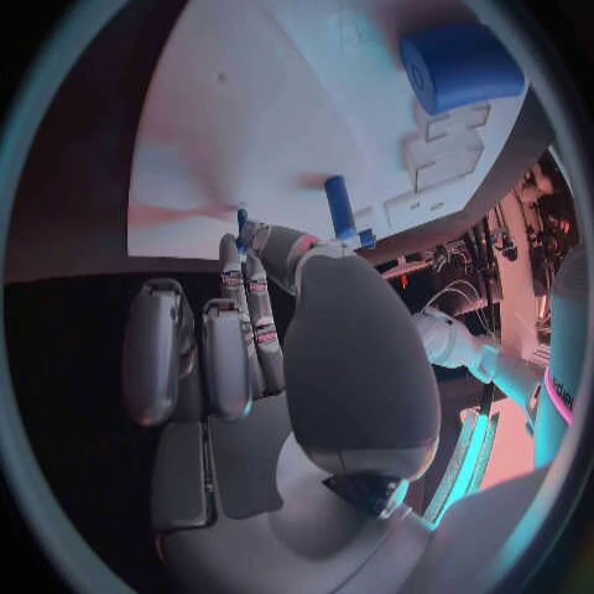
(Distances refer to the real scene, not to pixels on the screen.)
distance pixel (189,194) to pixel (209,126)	54 mm
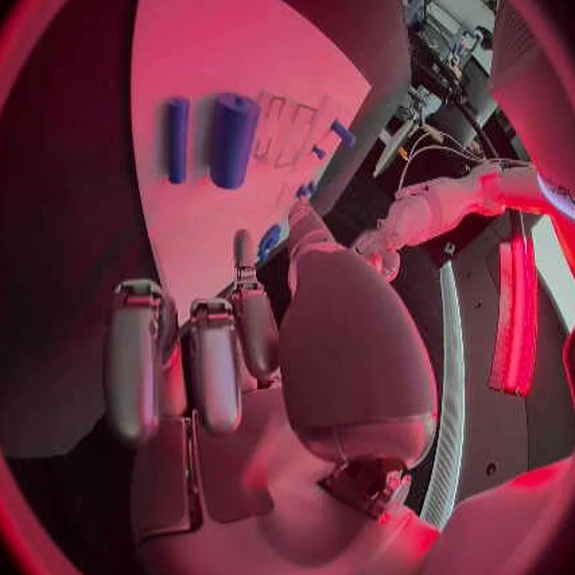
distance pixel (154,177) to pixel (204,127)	50 mm
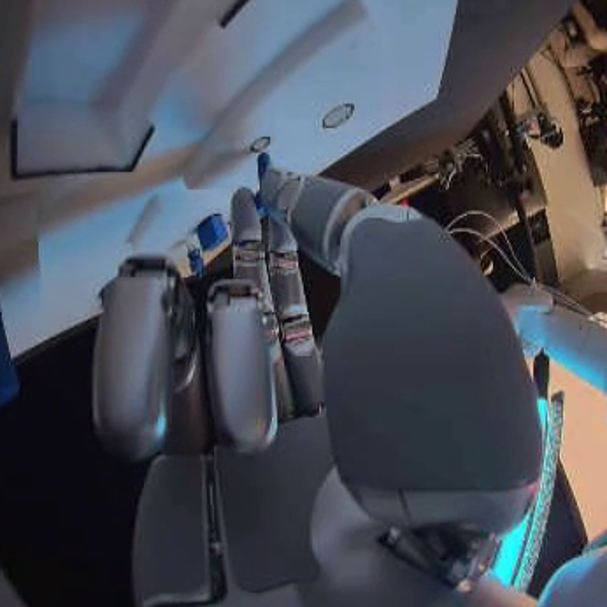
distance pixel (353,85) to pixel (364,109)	40 mm
